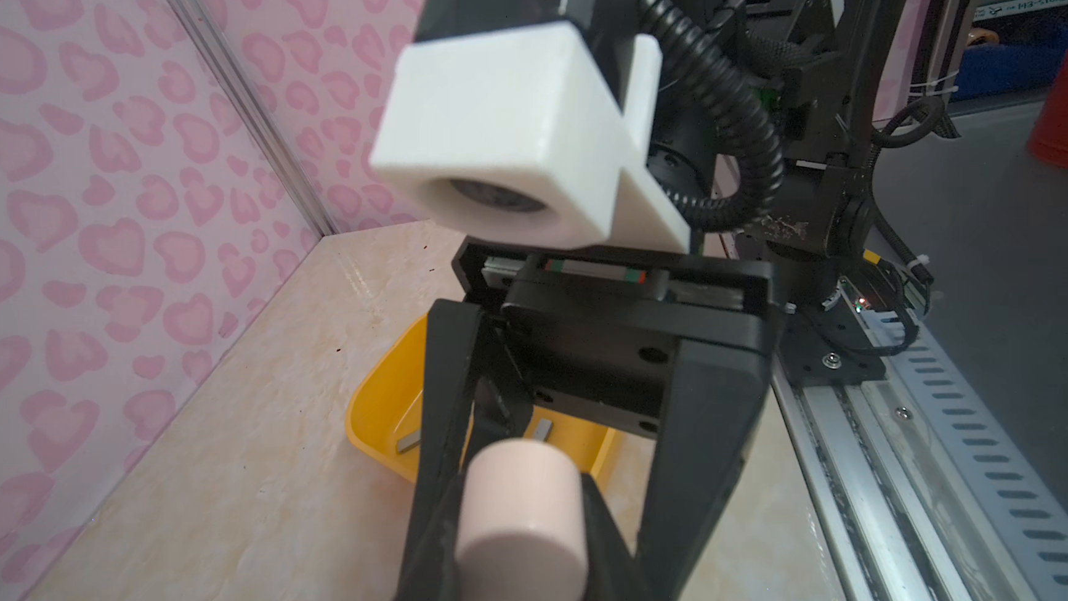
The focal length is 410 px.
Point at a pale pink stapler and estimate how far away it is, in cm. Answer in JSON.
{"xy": [520, 519], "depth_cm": 6.3}
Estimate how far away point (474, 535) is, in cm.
6.3
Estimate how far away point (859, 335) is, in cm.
35.4
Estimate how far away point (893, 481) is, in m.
0.283
